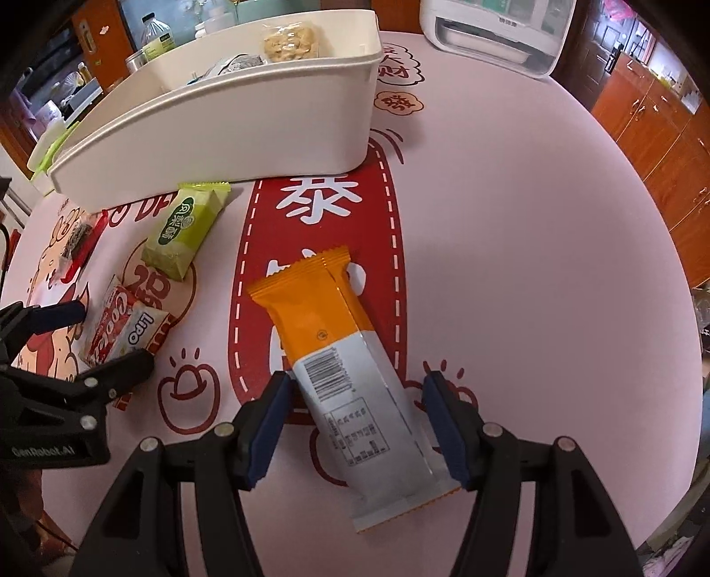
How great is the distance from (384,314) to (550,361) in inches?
4.01

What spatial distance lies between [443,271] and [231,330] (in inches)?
4.69

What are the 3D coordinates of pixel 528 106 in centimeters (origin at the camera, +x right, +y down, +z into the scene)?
(22.9, -26.5, 23.1)

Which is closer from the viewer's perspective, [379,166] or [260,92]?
[260,92]

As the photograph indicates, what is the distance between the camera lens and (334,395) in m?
0.103

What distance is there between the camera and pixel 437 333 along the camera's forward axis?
0.132 m

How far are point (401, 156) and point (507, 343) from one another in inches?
5.76

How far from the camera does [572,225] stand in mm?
160

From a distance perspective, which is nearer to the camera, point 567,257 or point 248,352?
point 248,352

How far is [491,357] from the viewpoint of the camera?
12.7 centimetres

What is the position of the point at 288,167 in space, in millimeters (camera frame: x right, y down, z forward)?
(-44, -89, 156)

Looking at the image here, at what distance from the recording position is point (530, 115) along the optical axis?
0.221 m

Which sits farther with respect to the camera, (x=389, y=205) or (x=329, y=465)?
(x=389, y=205)

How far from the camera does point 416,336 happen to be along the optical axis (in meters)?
0.131

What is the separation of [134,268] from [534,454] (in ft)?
0.803

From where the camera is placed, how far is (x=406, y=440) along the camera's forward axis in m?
0.096

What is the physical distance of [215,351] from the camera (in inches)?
5.06

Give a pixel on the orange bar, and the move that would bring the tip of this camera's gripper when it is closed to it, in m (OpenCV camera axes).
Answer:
(337, 359), offset (-0.008, -0.015, -0.021)
